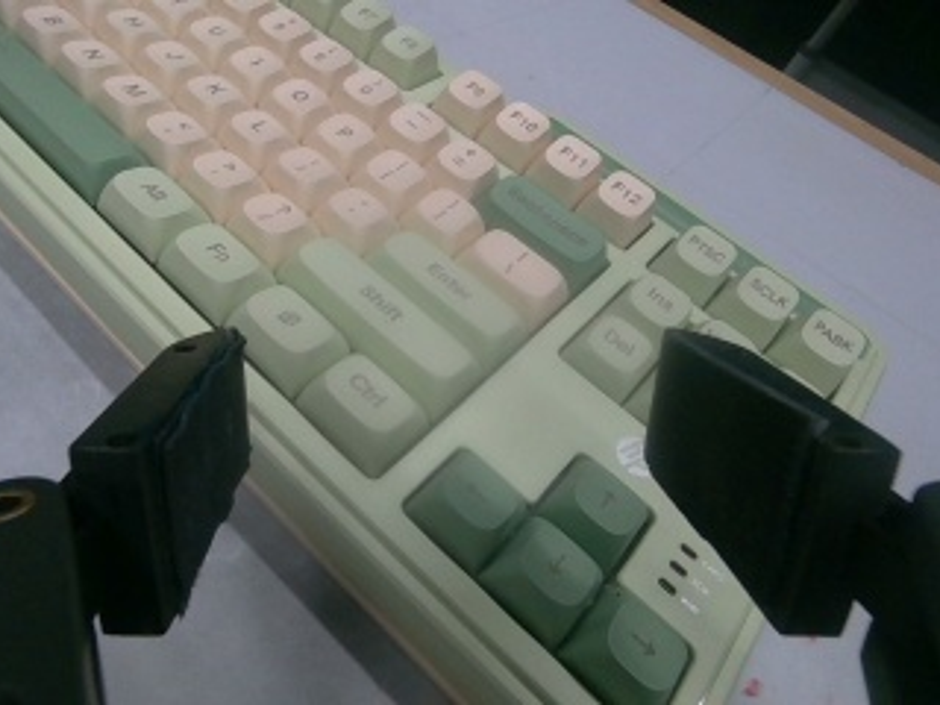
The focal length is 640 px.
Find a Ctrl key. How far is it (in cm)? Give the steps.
Location: (365, 403)
Endpoints: (326, 375), (403, 451)
Size in the image = sqrt((403 - 326)^2 + (451 - 375)^2) = 108 px
Real size ≈ 2.2 cm
Depth = focal length * real size / size in the image = 640 * 2.2 / 108 = 13.0 cm
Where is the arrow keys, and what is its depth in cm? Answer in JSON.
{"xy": [547, 536], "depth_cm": 11.9}
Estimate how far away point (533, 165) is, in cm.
18.8
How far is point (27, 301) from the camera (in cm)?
15.5
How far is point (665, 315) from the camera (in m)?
0.16
